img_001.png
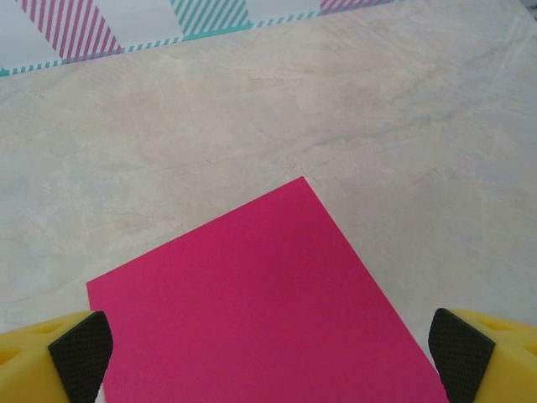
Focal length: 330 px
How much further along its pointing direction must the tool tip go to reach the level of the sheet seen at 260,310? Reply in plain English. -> Projected onto the approach axis, the distance from the fingertips to the sheet seen at 260,310 comes to 9.8 cm.
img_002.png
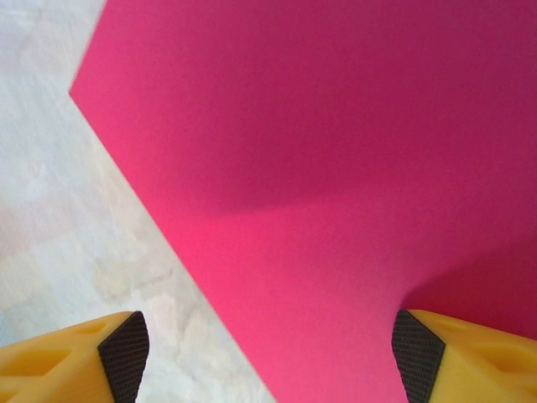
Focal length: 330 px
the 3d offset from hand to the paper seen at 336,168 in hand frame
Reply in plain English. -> In the tool frame, the paper seen at 336,168 is offset from the fingertips by 1.8 cm to the right, 4.2 cm up and 1.5 cm forward.
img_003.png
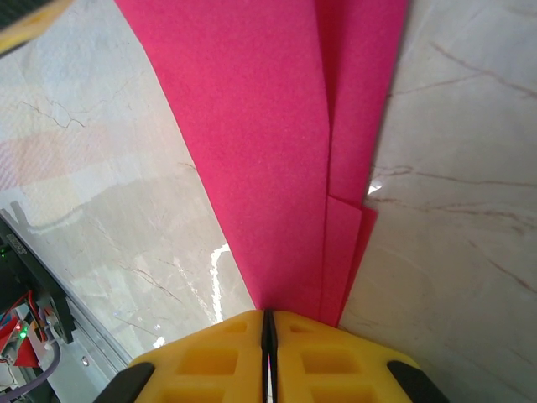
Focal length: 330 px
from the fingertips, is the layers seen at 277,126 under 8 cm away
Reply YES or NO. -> YES
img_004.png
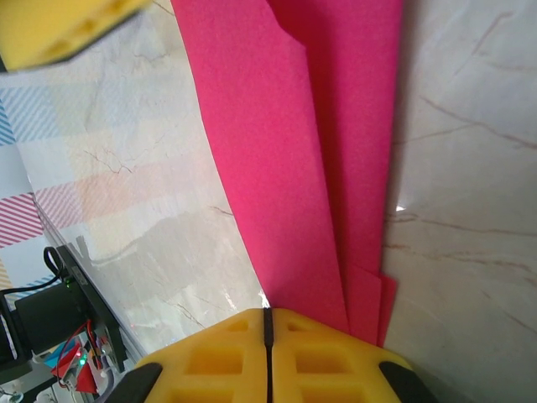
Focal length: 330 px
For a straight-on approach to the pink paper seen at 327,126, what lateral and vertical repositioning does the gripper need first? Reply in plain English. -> Getting the TCP in line with the pink paper seen at 327,126 takes 1.0 cm to the right and 5.9 cm up.
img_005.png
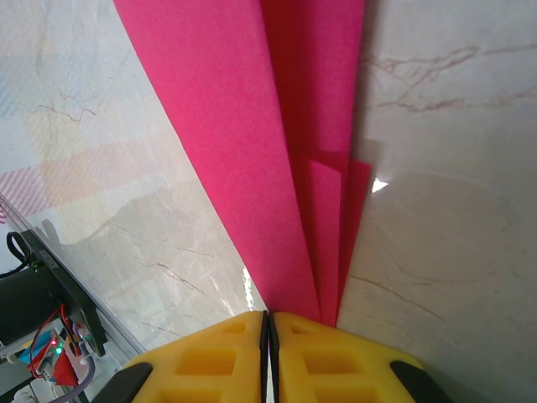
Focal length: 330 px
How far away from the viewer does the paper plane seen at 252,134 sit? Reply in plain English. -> The paper plane seen at 252,134 has a depth from the camera of 7.0 cm.
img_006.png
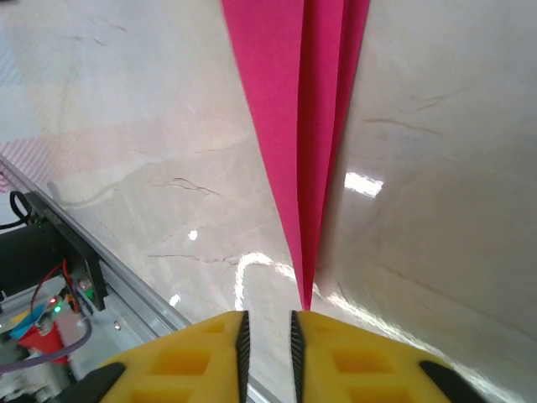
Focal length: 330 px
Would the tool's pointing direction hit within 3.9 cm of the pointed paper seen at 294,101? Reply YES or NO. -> NO
